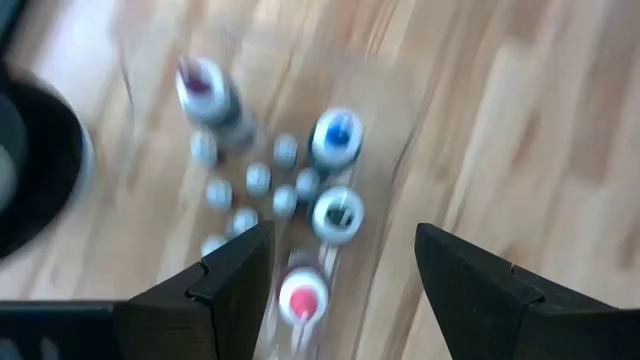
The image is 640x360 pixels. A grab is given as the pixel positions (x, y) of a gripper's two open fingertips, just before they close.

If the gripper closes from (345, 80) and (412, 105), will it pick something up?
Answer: No

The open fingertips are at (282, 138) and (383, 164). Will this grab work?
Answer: Yes

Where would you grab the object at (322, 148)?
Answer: [[299, 135], [368, 158]]

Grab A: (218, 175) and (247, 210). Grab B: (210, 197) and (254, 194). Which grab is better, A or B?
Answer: B

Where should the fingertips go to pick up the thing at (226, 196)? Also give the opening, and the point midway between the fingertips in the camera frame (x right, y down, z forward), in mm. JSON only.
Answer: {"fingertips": [[212, 197], [252, 196]], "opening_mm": 32, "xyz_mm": [-72, 11, 260]}

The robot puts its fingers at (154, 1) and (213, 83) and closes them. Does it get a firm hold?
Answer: No

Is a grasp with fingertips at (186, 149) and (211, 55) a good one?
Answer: Yes

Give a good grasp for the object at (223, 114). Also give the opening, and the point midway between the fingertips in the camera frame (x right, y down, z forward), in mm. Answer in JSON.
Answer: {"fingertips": [[161, 116], [267, 96]], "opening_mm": 65, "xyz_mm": [-66, -47, 198]}

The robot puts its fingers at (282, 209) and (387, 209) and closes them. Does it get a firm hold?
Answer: Yes

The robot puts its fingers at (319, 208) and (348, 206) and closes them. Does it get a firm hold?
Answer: No

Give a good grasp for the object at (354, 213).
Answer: [[300, 213], [370, 215]]

